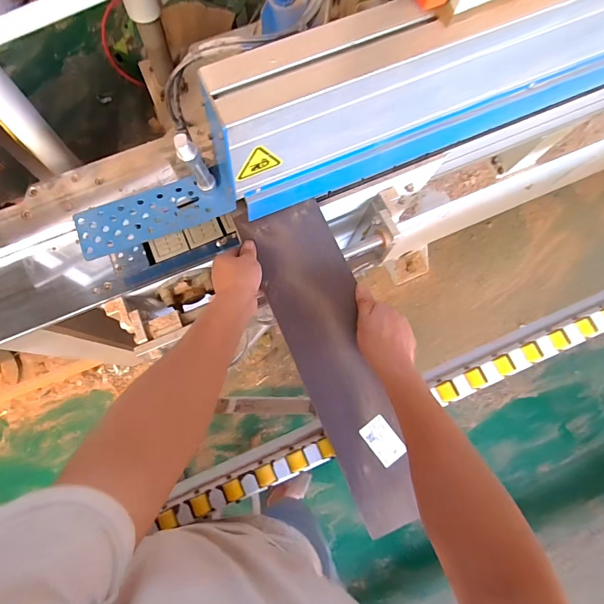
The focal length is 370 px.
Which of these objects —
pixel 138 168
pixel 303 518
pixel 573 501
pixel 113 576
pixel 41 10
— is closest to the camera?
pixel 113 576

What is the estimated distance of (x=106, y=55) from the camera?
159.2cm

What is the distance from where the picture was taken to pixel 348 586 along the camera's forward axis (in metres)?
1.310

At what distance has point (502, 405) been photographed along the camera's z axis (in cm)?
152.3

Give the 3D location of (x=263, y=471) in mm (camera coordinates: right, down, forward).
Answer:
(-60, 245, 539)

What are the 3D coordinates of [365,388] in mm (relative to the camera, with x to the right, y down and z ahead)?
(88, 125, 553)

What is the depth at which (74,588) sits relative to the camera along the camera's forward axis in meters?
0.207

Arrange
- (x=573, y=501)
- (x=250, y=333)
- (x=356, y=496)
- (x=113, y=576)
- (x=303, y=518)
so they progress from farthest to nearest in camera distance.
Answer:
(x=573, y=501) > (x=250, y=333) > (x=303, y=518) > (x=356, y=496) > (x=113, y=576)

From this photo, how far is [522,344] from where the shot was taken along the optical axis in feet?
2.021

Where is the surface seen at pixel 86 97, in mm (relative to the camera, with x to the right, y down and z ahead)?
(-1012, -954, 1625)

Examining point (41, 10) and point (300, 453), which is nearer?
point (41, 10)

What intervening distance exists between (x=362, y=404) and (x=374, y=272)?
996 mm

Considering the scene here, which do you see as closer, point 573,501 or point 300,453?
point 300,453

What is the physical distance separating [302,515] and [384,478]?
0.890ft

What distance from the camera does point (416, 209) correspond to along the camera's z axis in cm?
100.7

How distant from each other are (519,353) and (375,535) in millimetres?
345

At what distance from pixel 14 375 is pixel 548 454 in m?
2.036

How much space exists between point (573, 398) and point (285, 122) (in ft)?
5.136

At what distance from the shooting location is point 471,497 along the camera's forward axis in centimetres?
38.2

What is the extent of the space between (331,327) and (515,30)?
0.433 metres

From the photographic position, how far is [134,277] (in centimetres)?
64.0

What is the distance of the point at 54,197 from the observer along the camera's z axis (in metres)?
0.574

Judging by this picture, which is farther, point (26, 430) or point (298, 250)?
point (26, 430)
